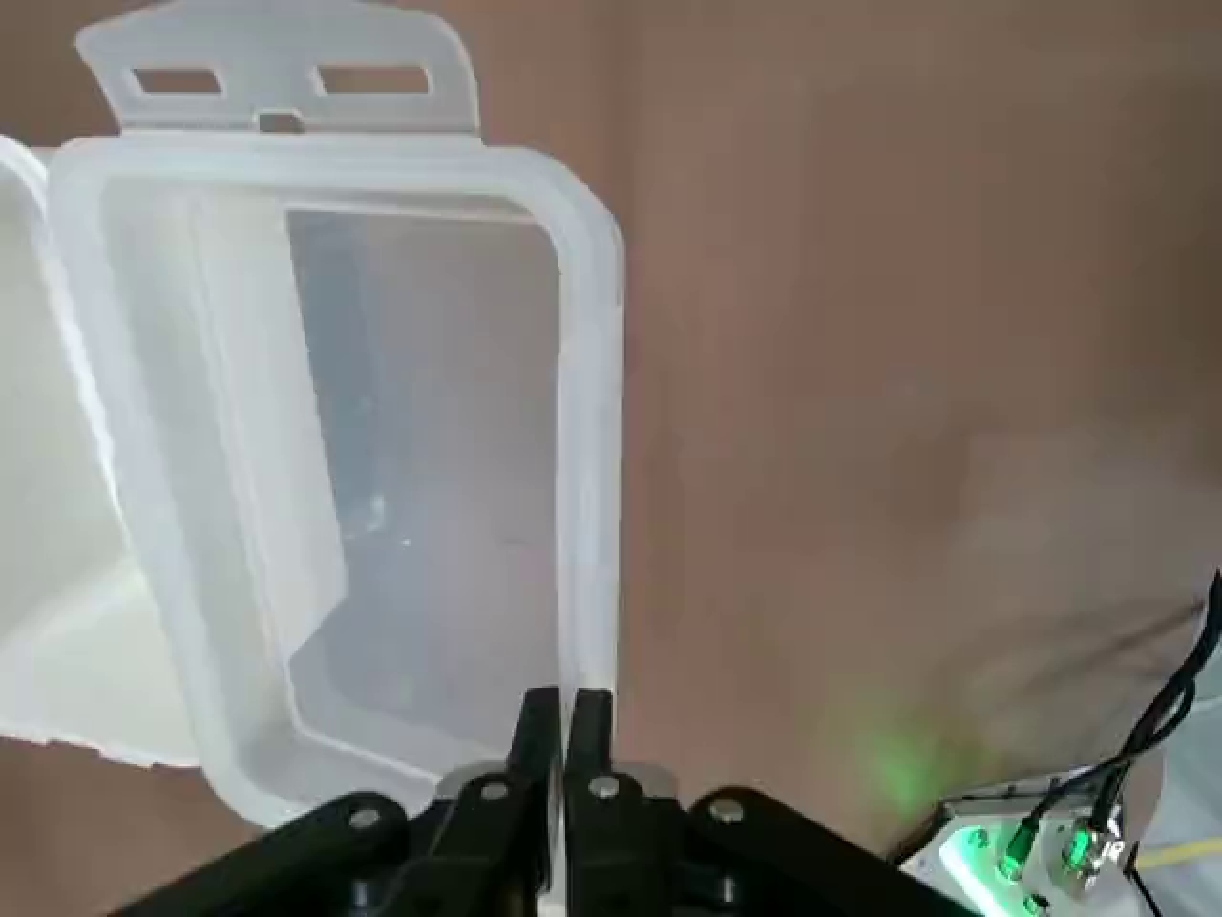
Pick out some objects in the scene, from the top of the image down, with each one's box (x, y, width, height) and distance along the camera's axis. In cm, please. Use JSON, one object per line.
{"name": "white plastic container", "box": [50, 0, 572, 825], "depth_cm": 16.8}
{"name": "white plastic container", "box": [0, 138, 195, 628], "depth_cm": 28.4}

